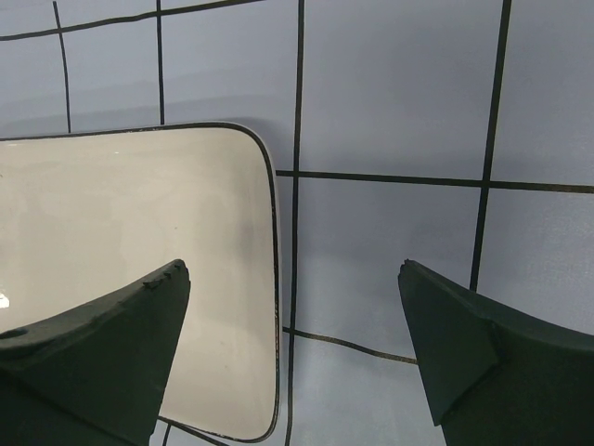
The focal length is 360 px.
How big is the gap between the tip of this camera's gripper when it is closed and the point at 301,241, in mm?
34

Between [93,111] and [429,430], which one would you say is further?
[93,111]

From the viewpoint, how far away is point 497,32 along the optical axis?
0.135 metres

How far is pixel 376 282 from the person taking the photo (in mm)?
169

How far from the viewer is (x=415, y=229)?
15.9cm

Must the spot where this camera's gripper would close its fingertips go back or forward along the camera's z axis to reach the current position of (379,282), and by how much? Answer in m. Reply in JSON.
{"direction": "forward", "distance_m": 0.020}

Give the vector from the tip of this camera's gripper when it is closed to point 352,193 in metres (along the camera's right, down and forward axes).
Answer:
(0.026, -0.032, 0.018)

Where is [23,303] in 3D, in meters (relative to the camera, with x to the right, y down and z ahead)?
(-0.208, 0.059, 0.271)

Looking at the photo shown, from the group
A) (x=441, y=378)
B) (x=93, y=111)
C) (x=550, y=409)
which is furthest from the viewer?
(x=93, y=111)

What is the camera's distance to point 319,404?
0.192 m

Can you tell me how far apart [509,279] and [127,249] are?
0.674 feet

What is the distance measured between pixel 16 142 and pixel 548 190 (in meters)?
0.302

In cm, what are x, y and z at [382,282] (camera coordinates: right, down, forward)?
(3.9, 2.7, 16.8)

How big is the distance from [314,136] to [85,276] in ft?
0.601

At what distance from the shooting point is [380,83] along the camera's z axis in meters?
0.155

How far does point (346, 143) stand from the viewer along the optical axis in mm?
165

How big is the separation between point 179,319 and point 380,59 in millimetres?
134

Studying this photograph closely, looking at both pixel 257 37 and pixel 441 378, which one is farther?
pixel 257 37

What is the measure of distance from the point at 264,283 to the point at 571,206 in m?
0.137

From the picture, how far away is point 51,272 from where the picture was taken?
10.06 inches

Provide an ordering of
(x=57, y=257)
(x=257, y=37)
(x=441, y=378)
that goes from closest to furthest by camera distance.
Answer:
(x=441, y=378)
(x=257, y=37)
(x=57, y=257)

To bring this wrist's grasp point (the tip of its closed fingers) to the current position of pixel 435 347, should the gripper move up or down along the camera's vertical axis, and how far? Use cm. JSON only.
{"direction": "down", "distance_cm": 2.0}

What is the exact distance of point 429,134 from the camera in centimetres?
15.0

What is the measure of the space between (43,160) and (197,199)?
0.123m

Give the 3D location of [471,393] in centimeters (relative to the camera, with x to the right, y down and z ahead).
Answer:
(4.4, 4.2, 9.0)

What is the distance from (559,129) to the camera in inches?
5.21

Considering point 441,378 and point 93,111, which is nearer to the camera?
point 441,378
